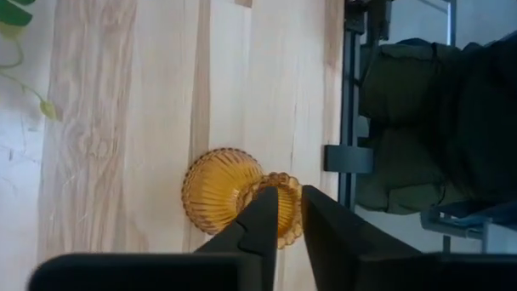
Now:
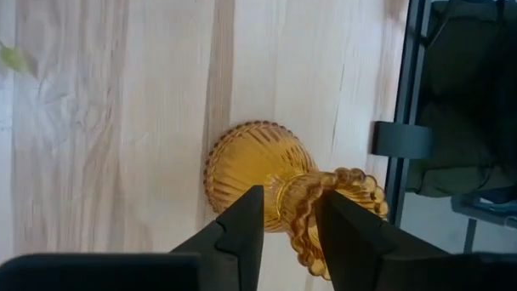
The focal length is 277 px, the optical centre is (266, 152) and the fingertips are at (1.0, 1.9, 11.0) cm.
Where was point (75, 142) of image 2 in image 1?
[89, 169]
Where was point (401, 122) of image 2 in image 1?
[346, 144]
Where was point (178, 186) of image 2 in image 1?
[168, 201]
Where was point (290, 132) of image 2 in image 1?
[249, 155]
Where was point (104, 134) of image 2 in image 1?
[111, 162]
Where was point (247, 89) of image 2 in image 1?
[220, 124]
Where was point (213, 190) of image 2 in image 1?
[189, 203]
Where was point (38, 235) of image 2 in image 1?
[57, 243]
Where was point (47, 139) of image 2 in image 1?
[67, 168]
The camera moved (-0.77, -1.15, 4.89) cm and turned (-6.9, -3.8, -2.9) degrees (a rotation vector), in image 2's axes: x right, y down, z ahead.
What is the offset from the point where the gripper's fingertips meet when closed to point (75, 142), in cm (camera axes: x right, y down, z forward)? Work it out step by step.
Same point in image 1: (89, 169)
Lens distortion: small
With the camera's turn undone = (89, 169) rotated by (6.9, 3.8, 2.9) degrees = (114, 127)
Shift in x = 114 − 75 = 39 px
Pixels from centre = 114 − 266 = -152 px
Depth = (focal length × move right − pixels from centre × move ahead) / shift = (277 × (-0.77) − (-152) × 4.89) / 39 = (-213.29 − (-743.28)) / 39 = 529.99 / 39 = 13.6 cm
Right of the camera = (x − centre x) × depth / focal length = (75 − 266) × 13.6 / 277 = -9.4 cm
Down from the camera = (y − centre y) × depth / focal length = (142 − 152) × 13.6 / 277 = -0.5 cm
From the fingertips = (right, down, depth) − fingertips = (-9.4, -0.5, 13.6) − (1.0, 1.9, 11.0) = (-10.4, -2.4, 2.6) cm
Between the fingers? no
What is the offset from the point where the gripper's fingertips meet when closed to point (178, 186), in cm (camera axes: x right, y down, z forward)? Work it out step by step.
Same point in image 1: (168, 201)
Lens distortion: small
With the camera's turn undone = (168, 201) rotated by (6.9, 3.8, 2.9) degrees = (188, 162)
Shift in y = 162 − 186 = -24 px
Pixels from centre = 162 − 152 = 10 px
Depth = (focal length × move down − pixels from centre × move ahead) / shift = (277 × (-1.15) − 10 × 4.89) / (-24) = (-318.55 − 48.9) / (-24) = -367.45 / (-24) = 15.3 cm
Right of the camera = (x − centre x) × depth / focal length = (178 − 266) × 15.3 / 277 = -4.9 cm
Down from the camera = (y − centre y) × depth / focal length = (186 − 152) × 15.3 / 277 = 1.9 cm
From the fingertips = (right, down, depth) − fingertips = (-4.9, 1.9, 15.3) − (1.0, 1.9, 11.0) = (-5.9, 0.0, 4.3) cm
Between the fingers? no
